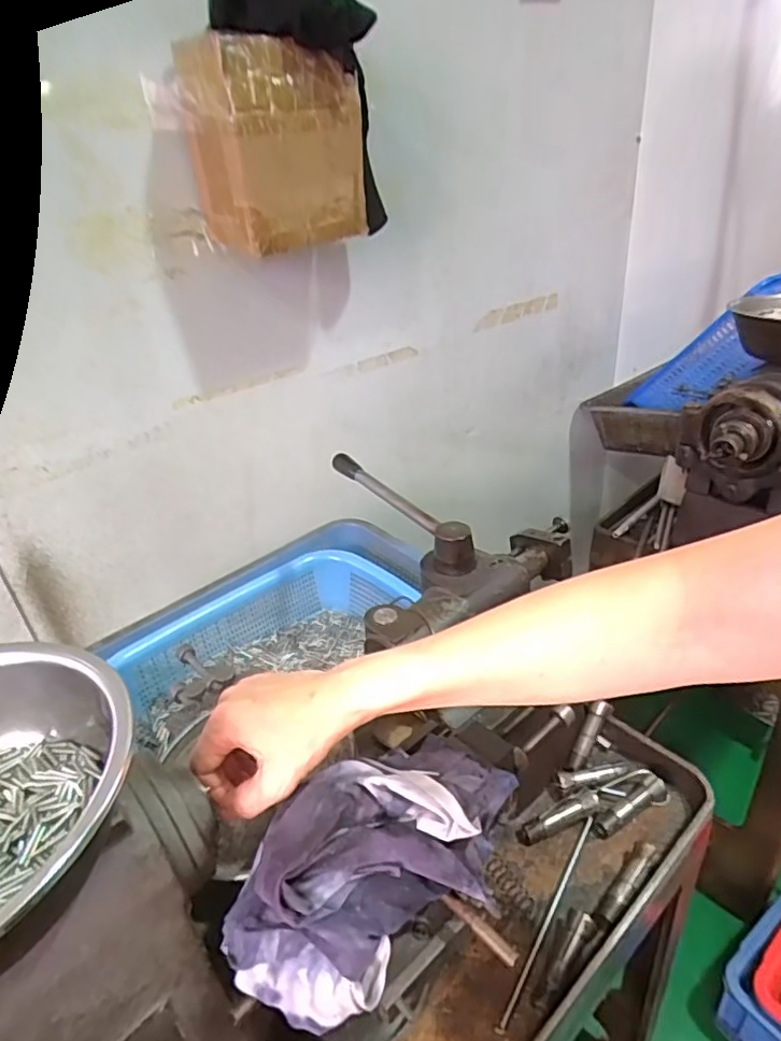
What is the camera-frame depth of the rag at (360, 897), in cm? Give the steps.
Edges: (240, 992), (495, 768)
Physical span across the view ≈ 19.4 cm
Apparent span = √((495 − 240)² + (992 − 768)²) = 339 px
Focal length ≈ 610 px
Depth = focal length × physical span ÷ apparent span = 610 × 19.4 ÷ 339 = 34.9 cm
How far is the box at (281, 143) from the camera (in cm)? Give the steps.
Edges: (263, 35), (263, 258)
Physical span across the view ≈ 23.2 cm
Apparent span = 258 − 35 = 223 px
Depth = focal length × physical span ÷ apparent span = 610 × 23.2 ÷ 223 = 63.5 cm
